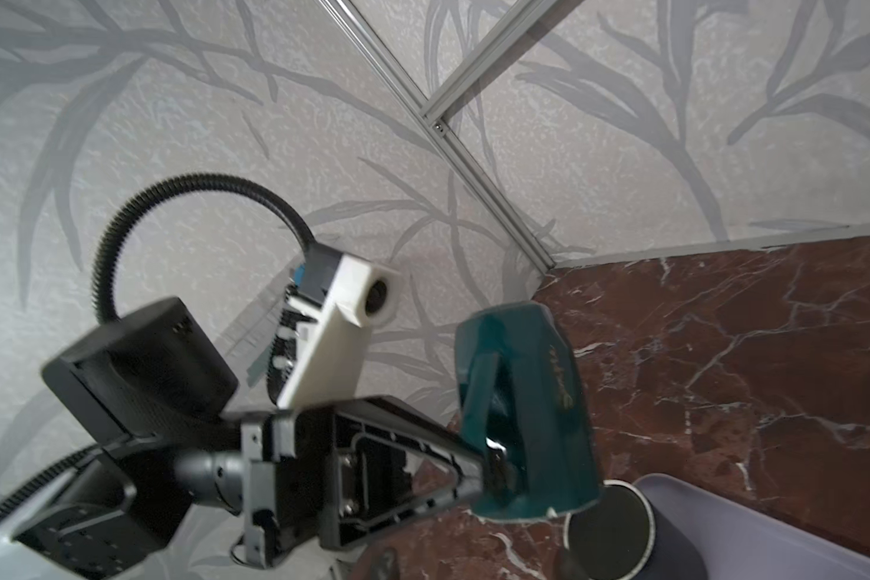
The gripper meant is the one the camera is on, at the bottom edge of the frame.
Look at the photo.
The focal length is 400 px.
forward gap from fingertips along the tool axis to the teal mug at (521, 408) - 0.090m
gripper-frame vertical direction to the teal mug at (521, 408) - Down
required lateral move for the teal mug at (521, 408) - Right
